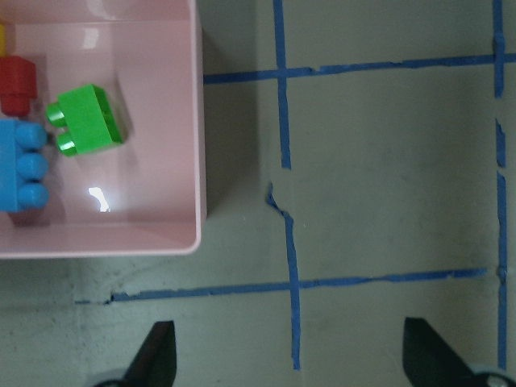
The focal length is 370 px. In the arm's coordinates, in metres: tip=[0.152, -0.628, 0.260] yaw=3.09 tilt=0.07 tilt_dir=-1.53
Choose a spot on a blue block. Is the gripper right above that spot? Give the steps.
Blue block: at (24, 167)
Going straight down, the gripper lands at: (273, 240)
Error right in the image ≈ -0.255 m
Error up in the image ≈ 0.085 m
Image right, in the arm's axes = (cos(yaw), sin(yaw)) = (cos(3.09), sin(3.09)) = (-0.999, 0.052)
Image up, in the arm's axes = (-sin(yaw), cos(yaw)) = (-0.052, -0.999)
Move = error right × image right + error up × image up = -0.255 × (-0.999, 0.052) + 0.085 × (-0.052, -0.999) = (0.250, -0.098) m
New position = tip + move = (0.152, -0.628) + (0.250, -0.098) = (0.402, -0.726) m
Length of the move = √(0.250² + (-0.098)²) = 0.269 m
Lined up (within 0.02 m)? 0.269 ≥ 0.02, so no
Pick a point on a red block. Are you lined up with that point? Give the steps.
Red block: at (18, 89)
Going straight down, the gripper lands at: (273, 240)
Error right in the image ≈ -0.258 m
Error up in the image ≈ 0.165 m
Image right, in the arm's axes = (cos(yaw), sin(yaw)) = (cos(3.09), sin(3.09)) = (-0.999, 0.052)
Image up, in the arm's axes = (-sin(yaw), cos(yaw)) = (-0.052, -0.999)
Move = error right × image right + error up × image up = -0.258 × (-0.999, 0.052) + 0.165 × (-0.052, -0.999) = (0.249, -0.178) m
New position = tip + move = (0.152, -0.628) + (0.249, -0.178) = (0.401, -0.806) m
Length of the move = √(0.249² + (-0.178)²) = 0.306 m
Lined up (within 0.02 m)? 0.306 ≥ 0.02, so no
